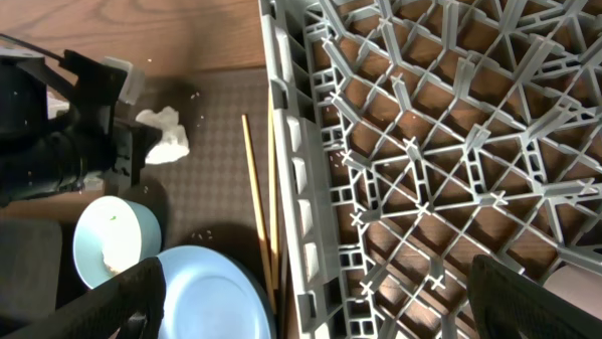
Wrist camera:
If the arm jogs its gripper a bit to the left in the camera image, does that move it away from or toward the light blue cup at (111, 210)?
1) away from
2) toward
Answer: 2
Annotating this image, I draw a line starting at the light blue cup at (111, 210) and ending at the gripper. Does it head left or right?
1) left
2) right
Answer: 2
